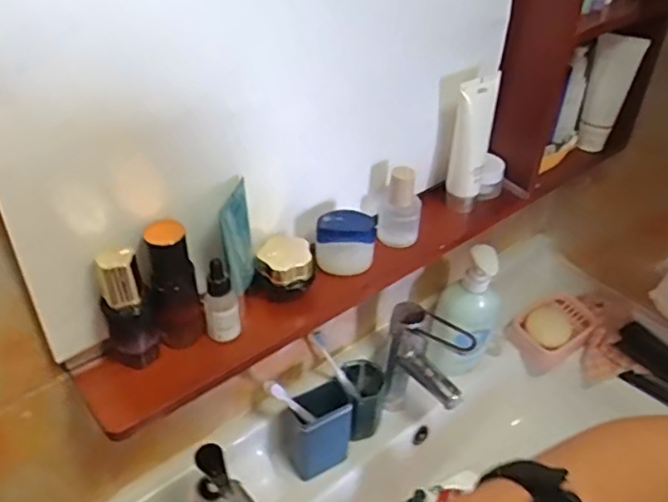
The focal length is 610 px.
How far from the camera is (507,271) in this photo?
1.157 meters

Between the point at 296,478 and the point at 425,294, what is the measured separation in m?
0.330

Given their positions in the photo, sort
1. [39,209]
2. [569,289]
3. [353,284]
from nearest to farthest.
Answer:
[39,209], [353,284], [569,289]

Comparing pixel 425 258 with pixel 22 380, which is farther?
pixel 425 258

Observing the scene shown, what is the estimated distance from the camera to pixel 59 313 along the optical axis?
488 mm

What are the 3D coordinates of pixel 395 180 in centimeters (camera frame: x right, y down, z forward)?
(6.4, -7.3, 63.2)

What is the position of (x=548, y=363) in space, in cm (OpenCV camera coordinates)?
(32.4, 17.0, 91.3)

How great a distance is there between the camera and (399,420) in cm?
83.8

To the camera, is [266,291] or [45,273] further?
[266,291]

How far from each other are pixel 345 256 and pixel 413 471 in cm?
40.9

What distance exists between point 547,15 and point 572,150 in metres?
0.224

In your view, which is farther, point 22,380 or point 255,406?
point 255,406

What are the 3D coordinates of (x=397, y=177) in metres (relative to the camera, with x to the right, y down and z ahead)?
(0.066, -0.076, 0.628)

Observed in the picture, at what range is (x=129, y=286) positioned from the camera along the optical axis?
47.5cm

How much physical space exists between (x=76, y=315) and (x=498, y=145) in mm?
512

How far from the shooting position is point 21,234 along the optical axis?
1.412 ft

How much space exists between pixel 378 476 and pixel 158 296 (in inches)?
18.24

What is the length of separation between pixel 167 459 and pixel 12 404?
0.214 meters

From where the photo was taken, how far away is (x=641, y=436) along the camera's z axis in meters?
0.372

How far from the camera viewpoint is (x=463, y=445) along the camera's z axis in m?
0.886

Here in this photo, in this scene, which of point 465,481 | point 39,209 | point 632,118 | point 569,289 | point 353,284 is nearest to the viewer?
point 39,209

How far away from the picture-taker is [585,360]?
91.0 cm

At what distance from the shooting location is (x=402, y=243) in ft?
2.160
